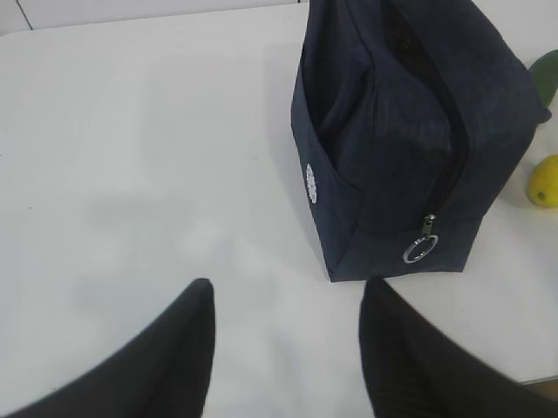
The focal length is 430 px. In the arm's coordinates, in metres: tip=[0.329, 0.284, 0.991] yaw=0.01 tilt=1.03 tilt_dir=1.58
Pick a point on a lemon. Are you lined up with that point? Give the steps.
Lemon: at (544, 180)
Spot straight below the gripper: below the picture
Gap right in the picture ≈ 0.240 m
Gap up in the picture ≈ 0.209 m
Picture right, in the arm's axes = (cos(yaw), sin(yaw)) = (cos(0.01), sin(0.01)) = (1.000, 0.010)
Picture up, in the arm's axes = (-sin(yaw), cos(yaw)) = (-0.010, 1.000)
Move = gap right · picture right + gap up · picture up = 0.240 · (1.000, 0.010) + 0.209 · (-0.010, 1.000) = (0.238, 0.211) m
Goal = tip + move = (0.329, 0.284) + (0.238, 0.211) = (0.567, 0.495) m
Distance to move = √(0.238² + 0.211²) = 0.318 m
Lined up (within 0.02 m)? 0.318 ≥ 0.02, so no
